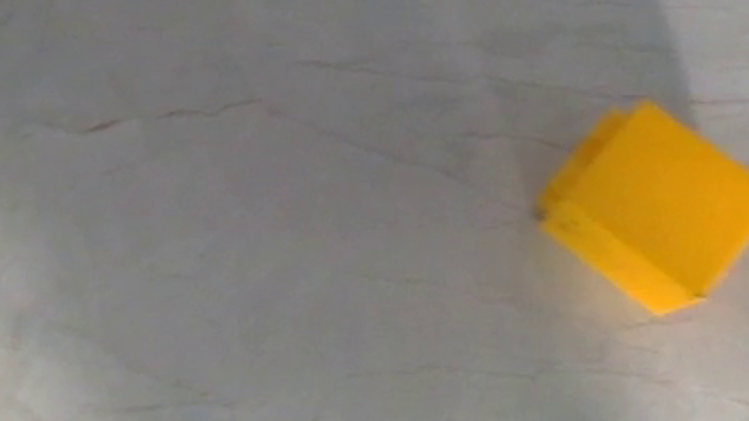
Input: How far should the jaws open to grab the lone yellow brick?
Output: 0.043 metres
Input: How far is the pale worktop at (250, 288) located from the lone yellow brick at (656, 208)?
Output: 0.105 metres
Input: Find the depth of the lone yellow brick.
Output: 0.189 metres
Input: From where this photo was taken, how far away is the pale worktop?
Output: 0.231 metres
